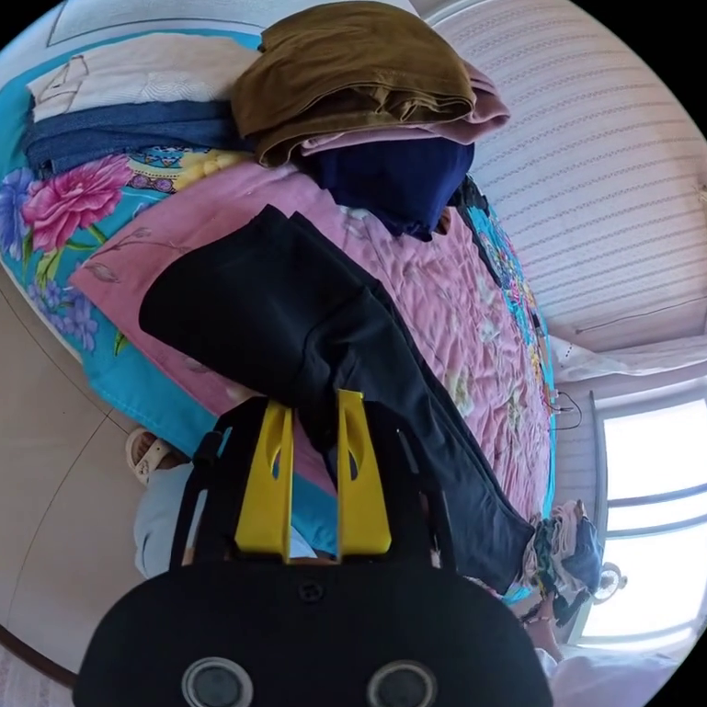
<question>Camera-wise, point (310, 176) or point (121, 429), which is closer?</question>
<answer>point (310, 176)</answer>
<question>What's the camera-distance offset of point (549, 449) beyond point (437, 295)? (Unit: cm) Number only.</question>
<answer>74.0</answer>
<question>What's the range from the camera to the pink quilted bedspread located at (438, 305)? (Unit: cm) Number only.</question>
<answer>45.0</answer>
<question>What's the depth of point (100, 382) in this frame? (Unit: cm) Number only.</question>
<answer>16.4</answer>
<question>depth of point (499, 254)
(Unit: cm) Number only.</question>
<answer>121.3</answer>
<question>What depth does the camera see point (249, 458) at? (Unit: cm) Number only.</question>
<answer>7.7</answer>
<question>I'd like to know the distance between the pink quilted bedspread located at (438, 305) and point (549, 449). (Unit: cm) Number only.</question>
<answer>138.4</answer>
